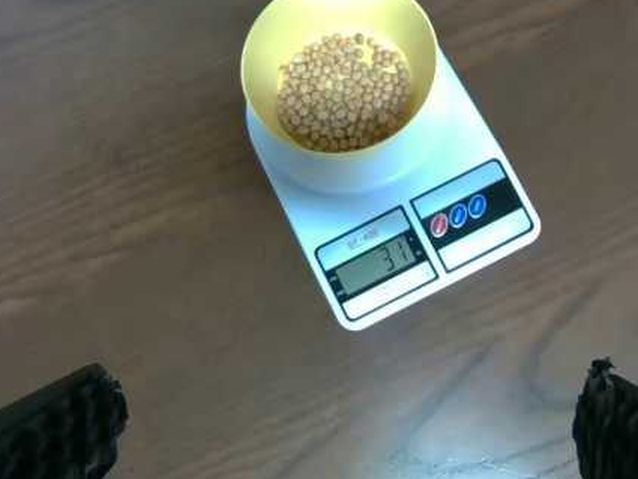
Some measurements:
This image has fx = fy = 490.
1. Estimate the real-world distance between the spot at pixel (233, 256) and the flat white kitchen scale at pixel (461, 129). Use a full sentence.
The vector from the spot at pixel (233, 256) to the flat white kitchen scale at pixel (461, 129) has a length of 186 millimetres.
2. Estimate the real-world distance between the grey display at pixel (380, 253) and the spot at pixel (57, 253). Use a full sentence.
The vector from the grey display at pixel (380, 253) to the spot at pixel (57, 253) has a length of 247 millimetres.
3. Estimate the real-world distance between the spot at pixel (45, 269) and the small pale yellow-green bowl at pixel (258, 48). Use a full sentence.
The vector from the spot at pixel (45, 269) to the small pale yellow-green bowl at pixel (258, 48) has a length of 234 millimetres.
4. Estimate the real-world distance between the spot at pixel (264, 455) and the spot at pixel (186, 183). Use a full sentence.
The vector from the spot at pixel (264, 455) to the spot at pixel (186, 183) has a length of 203 millimetres.
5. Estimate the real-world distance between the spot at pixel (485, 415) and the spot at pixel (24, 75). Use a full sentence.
The vector from the spot at pixel (485, 415) to the spot at pixel (24, 75) has a length of 448 millimetres.
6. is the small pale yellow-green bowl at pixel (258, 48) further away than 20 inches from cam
No
